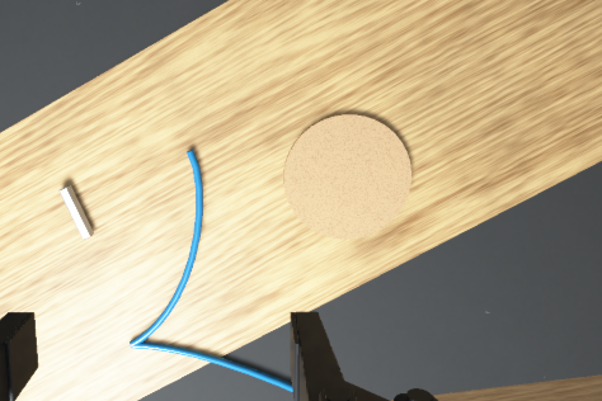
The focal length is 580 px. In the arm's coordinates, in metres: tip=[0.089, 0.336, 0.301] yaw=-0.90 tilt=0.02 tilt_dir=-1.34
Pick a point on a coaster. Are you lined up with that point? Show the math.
Coaster: pixel (347, 177)
Spot straight below the gripper: (215, 155)
Offset right in the image ~ 0.097 m
Offset up in the image ~ -0.017 m
Image right, in the arm's axes = (cos(yaw), sin(yaw)) = (cos(-0.90), sin(-0.90)) = (0.622, -0.783)
Image up, in the arm's axes = (-sin(yaw), cos(yaw)) = (0.783, 0.622)
Move = offset right * image right + offset up * image up = 0.097 * (0.622, -0.783) + (-0.017) * (0.783, 0.622) = (0.047, -0.087) m
New position = tip + move = (0.089, 0.336) + (0.047, -0.087) = (0.136, 0.249) m
Length of the move = sqrt(0.047**2 + (-0.087)**2) = 0.099 m
Lined up (within 0.02 m)? 0.099 >= 0.02, so no
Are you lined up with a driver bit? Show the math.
Driver bit: pixel (76, 212)
Spot straight below the gripper: (215, 155)
Offset right in the image ~ -0.102 m
Offset up in the image ~ -0.040 m
Image right, in the arm's axes = (cos(yaw), sin(yaw)) = (cos(-0.90), sin(-0.90)) = (0.622, -0.783)
Image up, in the arm's axes = (-sin(yaw), cos(yaw)) = (0.783, 0.622)
Move = offset right * image right + offset up * image up = -0.102 * (0.622, -0.783) + (-0.040) * (0.783, 0.622) = (-0.095, 0.055) m
New position = tip + move = (0.089, 0.336) + (-0.095, 0.055) = (-0.006, 0.391) m
Length of the move = sqrt((-0.095)**2 + 0.055**2) = 0.110 m
Lined up (within 0.02 m)? 0.110 >= 0.02, so no
